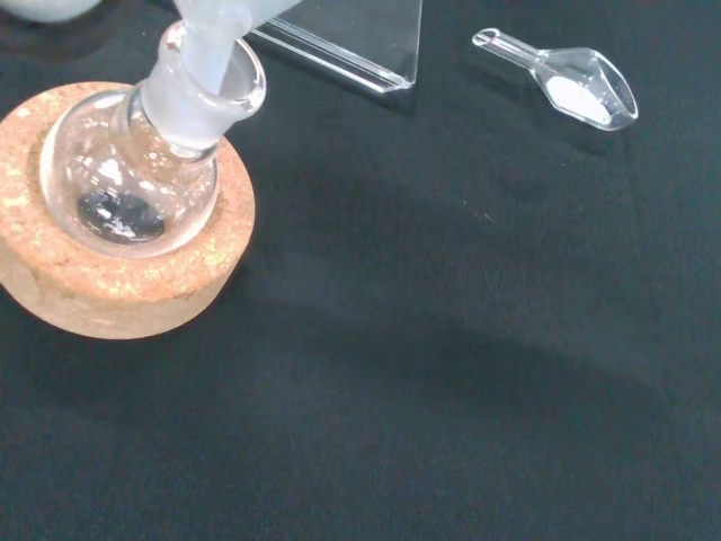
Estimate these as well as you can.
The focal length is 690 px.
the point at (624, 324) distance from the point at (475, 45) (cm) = 16
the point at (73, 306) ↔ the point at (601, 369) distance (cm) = 22
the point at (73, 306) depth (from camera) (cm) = 19
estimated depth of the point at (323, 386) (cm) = 24
